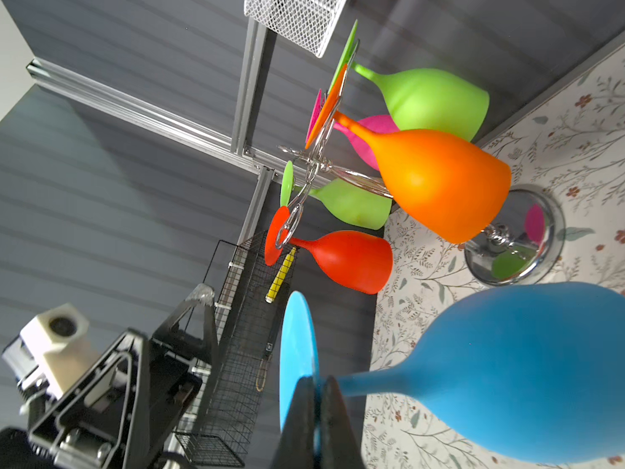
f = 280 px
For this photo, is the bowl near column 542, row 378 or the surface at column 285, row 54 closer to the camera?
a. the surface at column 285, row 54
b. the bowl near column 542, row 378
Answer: b
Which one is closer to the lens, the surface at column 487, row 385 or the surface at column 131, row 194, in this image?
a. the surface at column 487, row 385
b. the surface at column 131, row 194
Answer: a
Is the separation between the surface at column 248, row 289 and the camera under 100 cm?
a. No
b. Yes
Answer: b
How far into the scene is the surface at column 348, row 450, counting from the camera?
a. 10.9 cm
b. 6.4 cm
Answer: b
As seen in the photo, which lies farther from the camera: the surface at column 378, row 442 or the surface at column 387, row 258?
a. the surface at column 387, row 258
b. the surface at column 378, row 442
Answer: b
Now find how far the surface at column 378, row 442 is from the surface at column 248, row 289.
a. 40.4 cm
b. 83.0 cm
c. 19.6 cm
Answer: a
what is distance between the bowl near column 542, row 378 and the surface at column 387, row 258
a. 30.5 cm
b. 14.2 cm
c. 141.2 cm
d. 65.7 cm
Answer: a
